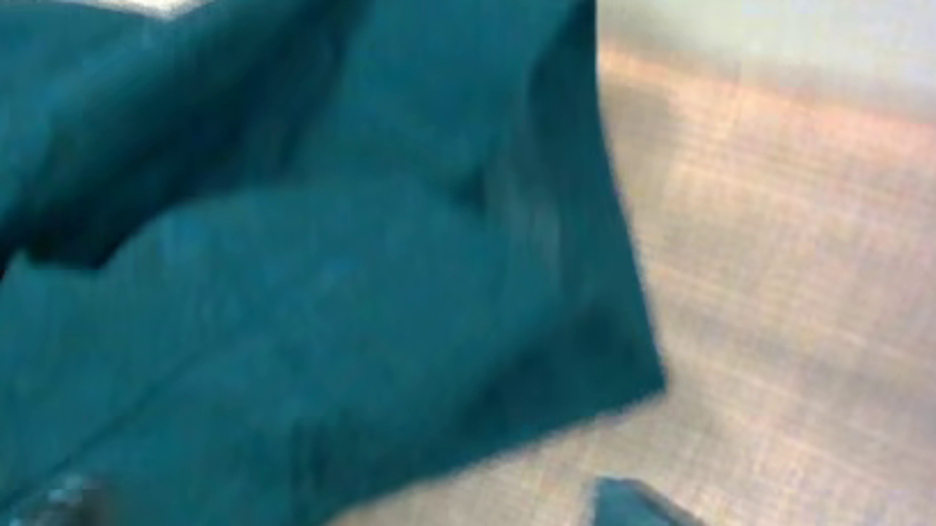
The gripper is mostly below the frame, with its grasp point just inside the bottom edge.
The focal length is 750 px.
How far away along the pointing direction is the dark cloth located at column 200, row 254 from the gripper fingertips, in centimetres? Number only. -> 9.4
The dark cloth located at column 200, row 254 left of the gripper? Answer yes or no. -> Yes.
